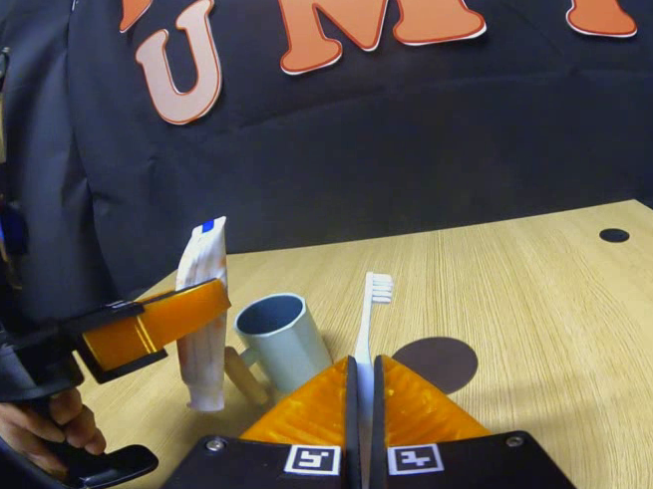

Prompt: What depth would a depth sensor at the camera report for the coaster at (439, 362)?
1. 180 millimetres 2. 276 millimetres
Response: 2

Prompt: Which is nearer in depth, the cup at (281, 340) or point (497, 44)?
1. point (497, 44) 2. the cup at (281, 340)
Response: 2

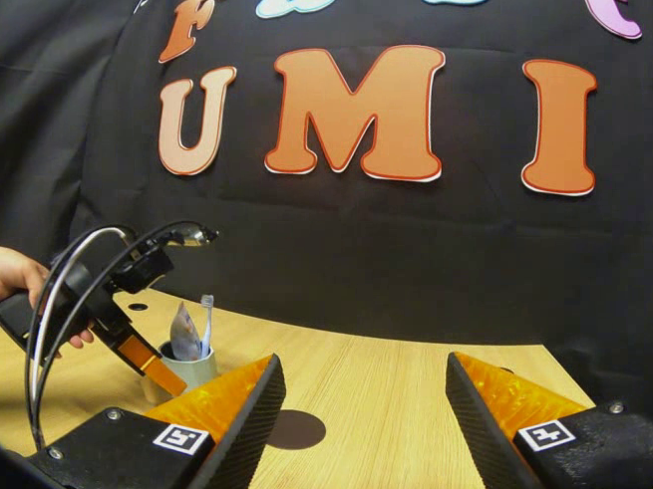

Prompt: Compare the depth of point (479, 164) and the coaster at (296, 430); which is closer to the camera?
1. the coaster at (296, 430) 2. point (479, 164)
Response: 1

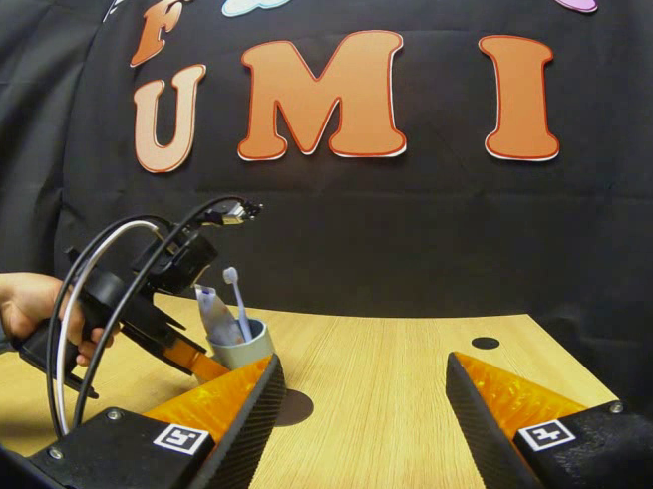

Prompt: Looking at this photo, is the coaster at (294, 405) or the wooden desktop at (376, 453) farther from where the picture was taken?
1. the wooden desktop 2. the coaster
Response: 2

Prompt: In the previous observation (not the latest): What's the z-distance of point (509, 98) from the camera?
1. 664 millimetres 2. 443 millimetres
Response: 2

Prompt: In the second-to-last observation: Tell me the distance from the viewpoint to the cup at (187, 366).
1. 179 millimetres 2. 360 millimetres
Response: 2

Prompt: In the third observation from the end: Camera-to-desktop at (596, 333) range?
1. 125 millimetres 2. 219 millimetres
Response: 2

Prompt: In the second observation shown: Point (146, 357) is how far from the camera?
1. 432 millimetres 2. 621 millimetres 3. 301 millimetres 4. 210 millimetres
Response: 3

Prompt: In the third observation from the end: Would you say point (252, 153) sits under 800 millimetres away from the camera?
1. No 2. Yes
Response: 2

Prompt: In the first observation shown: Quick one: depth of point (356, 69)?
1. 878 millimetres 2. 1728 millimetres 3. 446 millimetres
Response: 3

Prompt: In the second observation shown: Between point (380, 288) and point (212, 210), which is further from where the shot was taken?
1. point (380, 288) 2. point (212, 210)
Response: 2

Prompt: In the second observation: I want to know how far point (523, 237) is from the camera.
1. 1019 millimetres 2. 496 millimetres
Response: 2

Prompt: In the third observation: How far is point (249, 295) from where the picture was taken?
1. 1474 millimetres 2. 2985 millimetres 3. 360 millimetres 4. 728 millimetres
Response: 4

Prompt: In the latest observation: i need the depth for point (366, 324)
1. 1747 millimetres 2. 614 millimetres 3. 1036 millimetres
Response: 2

